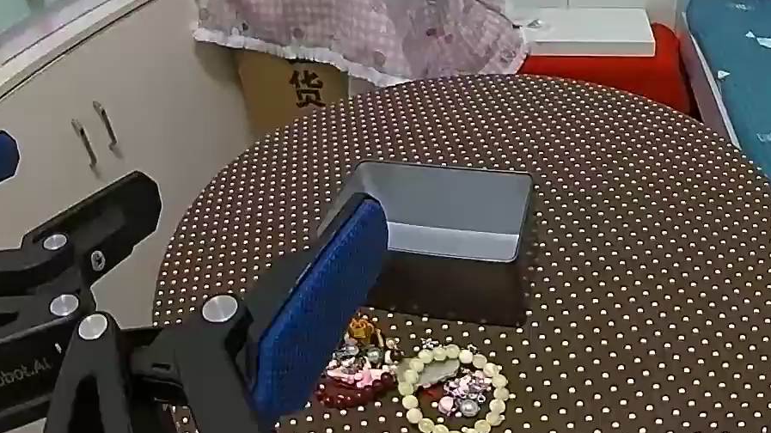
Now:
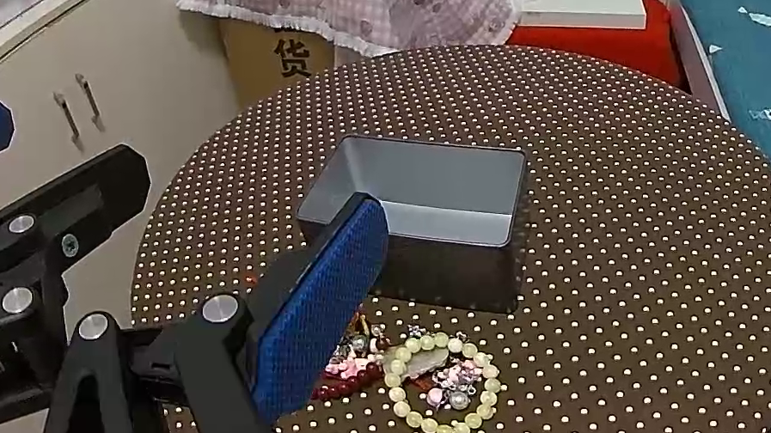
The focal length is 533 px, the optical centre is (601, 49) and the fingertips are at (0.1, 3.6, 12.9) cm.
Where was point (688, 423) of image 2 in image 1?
[688, 427]
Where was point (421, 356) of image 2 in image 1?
[434, 366]
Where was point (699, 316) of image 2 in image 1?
[700, 328]
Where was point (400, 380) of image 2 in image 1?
[412, 388]
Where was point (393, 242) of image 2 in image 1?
[402, 256]
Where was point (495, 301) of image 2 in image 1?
[504, 316]
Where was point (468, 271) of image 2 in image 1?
[477, 286]
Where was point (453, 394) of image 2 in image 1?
[463, 402]
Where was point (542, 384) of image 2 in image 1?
[548, 393]
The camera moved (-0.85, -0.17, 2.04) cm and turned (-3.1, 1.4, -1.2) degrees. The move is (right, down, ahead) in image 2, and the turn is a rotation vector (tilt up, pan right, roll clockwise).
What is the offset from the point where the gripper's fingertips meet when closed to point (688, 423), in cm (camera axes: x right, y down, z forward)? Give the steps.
In image 1: (688, 427)
Lens distortion: too large to triangulate
Depth by eye ≈ 24.8 cm
Right of the camera ≈ 5.0 cm
Down from the camera ≈ 21.5 cm
From the fingertips = (right, down, depth) - fingertips = (5.0, 21.5, 24.8) - (0.1, 3.6, 12.9) = (4.9, 17.9, 11.9) cm
Is that point where the fingertips would close? no
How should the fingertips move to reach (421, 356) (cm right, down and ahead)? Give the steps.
In image 1: (434, 366)
Lens distortion: too large to triangulate
Depth by eye ≈ 26.9 cm
Right of the camera ≈ -10.8 cm
Down from the camera ≈ 18.5 cm
From the fingertips = (right, down, depth) - fingertips = (-10.8, 18.5, 26.9) - (0.1, 3.6, 12.9) = (-10.9, 14.9, 14.0) cm
Is that point where the fingertips would close? no
